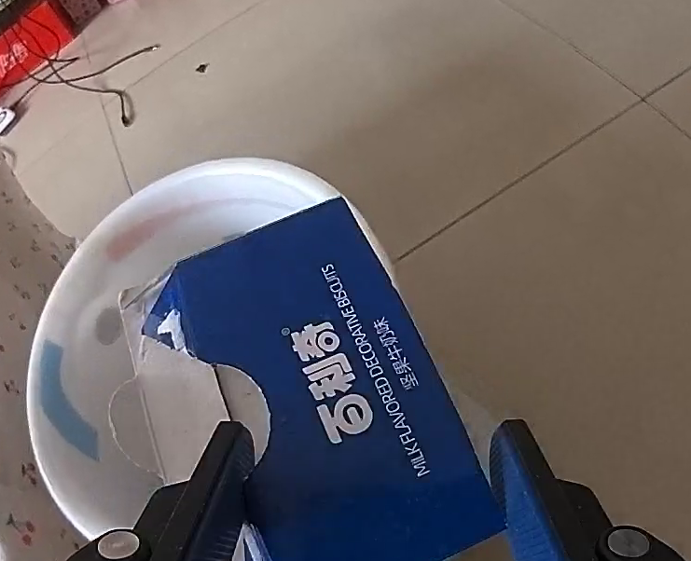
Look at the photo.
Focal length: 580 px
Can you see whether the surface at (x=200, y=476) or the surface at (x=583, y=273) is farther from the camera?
the surface at (x=583, y=273)
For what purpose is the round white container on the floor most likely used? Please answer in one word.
Waste
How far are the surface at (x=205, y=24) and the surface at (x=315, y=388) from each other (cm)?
95.6 centimetres
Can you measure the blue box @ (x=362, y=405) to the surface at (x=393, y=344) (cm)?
1.4 centimetres
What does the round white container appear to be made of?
The round white container appears to be made of plastic.
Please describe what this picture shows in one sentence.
A gripper with two dark jaws is positioned at a blue biscuit box over a round white bin on a beige tiled floor, with dark cables lying in the background.
